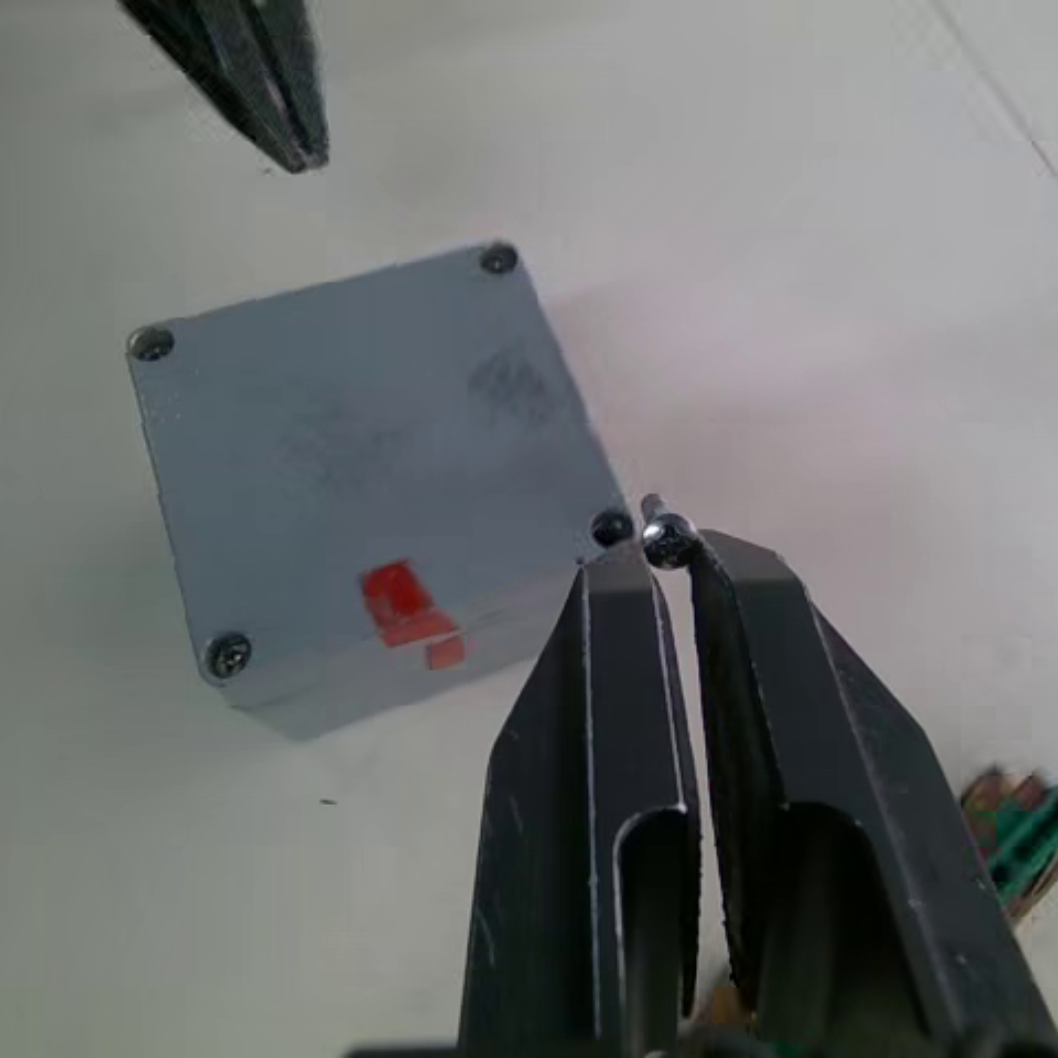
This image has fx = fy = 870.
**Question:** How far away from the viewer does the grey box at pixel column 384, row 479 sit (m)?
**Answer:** 0.153 m

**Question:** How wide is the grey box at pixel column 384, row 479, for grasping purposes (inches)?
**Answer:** 3.0 in

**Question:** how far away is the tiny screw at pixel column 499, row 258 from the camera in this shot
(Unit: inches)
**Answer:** 6.9 in

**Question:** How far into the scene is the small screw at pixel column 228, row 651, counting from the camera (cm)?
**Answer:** 14.2 cm

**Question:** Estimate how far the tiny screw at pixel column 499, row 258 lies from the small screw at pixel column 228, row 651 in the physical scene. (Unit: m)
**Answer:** 0.091 m

